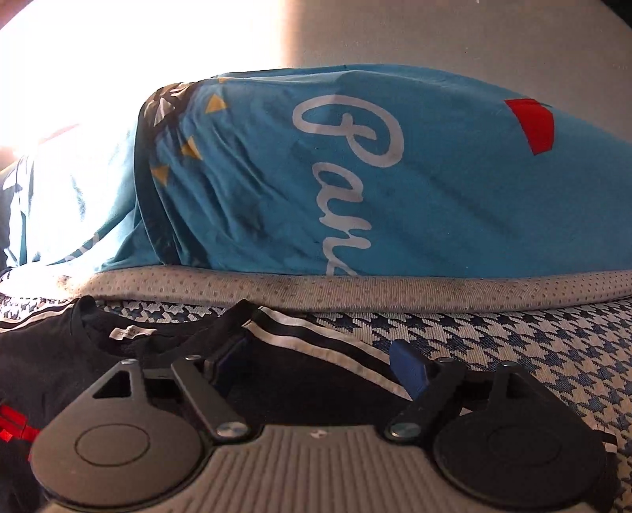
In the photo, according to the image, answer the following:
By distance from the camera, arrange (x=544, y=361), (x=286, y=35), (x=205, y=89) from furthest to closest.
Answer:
(x=286, y=35) → (x=205, y=89) → (x=544, y=361)

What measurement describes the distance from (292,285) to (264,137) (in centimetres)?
11.5

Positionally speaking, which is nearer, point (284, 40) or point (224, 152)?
point (224, 152)

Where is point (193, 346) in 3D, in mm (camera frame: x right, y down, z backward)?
(-69, 40, -151)

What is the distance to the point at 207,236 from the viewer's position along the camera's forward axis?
230mm

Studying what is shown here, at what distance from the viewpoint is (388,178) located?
0.679 feet

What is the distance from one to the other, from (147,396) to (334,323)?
14.5 cm

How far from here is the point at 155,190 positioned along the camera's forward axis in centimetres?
21.6

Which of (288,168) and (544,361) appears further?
(288,168)

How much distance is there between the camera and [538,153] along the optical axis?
7.43 inches

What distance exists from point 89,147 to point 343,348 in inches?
12.14

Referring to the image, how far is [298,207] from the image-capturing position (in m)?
0.220

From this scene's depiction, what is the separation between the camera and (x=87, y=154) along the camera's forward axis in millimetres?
216

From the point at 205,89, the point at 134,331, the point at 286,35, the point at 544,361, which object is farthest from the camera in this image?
the point at 286,35

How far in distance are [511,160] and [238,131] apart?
224mm

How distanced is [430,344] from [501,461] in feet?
0.461

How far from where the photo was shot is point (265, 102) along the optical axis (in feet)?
0.653

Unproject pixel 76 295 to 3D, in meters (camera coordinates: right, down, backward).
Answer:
(-0.247, 0.022, -0.226)

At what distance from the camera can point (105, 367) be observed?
0.150m

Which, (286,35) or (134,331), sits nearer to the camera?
(134,331)

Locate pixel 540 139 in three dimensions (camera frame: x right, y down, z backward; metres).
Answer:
(0.199, -0.120, -0.186)

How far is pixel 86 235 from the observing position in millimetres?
240

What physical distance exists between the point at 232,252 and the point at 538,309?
0.258 m
